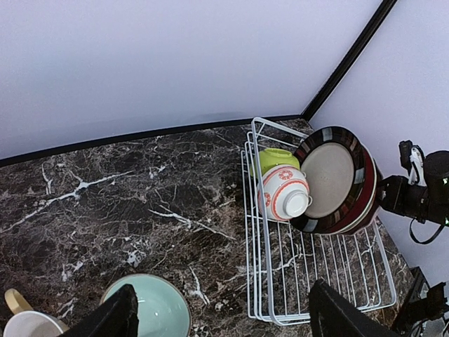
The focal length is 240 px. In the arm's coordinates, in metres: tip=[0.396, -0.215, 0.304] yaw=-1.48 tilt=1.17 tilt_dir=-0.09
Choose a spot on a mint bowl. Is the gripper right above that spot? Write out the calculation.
Mint bowl: pixel (151, 309)
Where the gripper would land: (153, 325)
Error right in the image ≈ -0.006 m
Error up in the image ≈ 0.024 m
Image right, in the arm's axes = (cos(yaw), sin(yaw)) = (cos(-1.48), sin(-1.48)) = (0.091, -0.996)
Image up, in the arm's axes = (-sin(yaw), cos(yaw)) = (0.996, 0.091)
Move = error right · image right + error up · image up = -0.006 · (0.091, -0.996) + 0.024 · (0.996, 0.091) = (0.023, 0.008) m
New position = tip + move = (0.396, -0.215) + (0.023, 0.008) = (0.419, -0.207) m
Length of the move = √(0.023² + 0.008²) = 0.024 m
Lined up (within 0.02 m)? 0.024 ≥ 0.02, so no
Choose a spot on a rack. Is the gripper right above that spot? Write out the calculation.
Rack: pixel (280, 281)
Where the gripper would land: (153, 325)
Error right in the image ≈ 0.234 m
Error up in the image ≈ 0.093 m
Image right, in the arm's axes = (cos(yaw), sin(yaw)) = (cos(-1.48), sin(-1.48)) = (0.091, -0.996)
Image up, in the arm's axes = (-sin(yaw), cos(yaw)) = (0.996, 0.091)
Move = error right · image right + error up · image up = 0.234 · (0.091, -0.996) + 0.093 · (0.996, 0.091) = (0.114, -0.225) m
New position = tip + move = (0.396, -0.215) + (0.114, -0.225) = (0.510, -0.440) m
Length of the move = √(0.114² + (-0.225)²) = 0.252 m
Lined up (within 0.02 m)? 0.252 ≥ 0.02, so no
